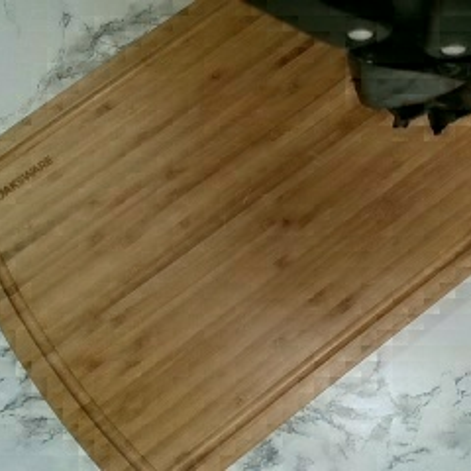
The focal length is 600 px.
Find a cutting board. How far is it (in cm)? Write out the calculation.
Position in the image: (263, 256)
Opposite edges: (138, 40), (376, 347)
Apparent span = sqrt((376 - 138)^2 + (347 - 40)^2) = 388 px
Physical span ≈ 29.4 cm
Depth = focal length * physical span / apparent span = 600 * 29.4 / 388 = 45.5 cm
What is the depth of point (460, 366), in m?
0.419
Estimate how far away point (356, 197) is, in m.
0.438
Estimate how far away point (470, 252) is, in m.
0.430
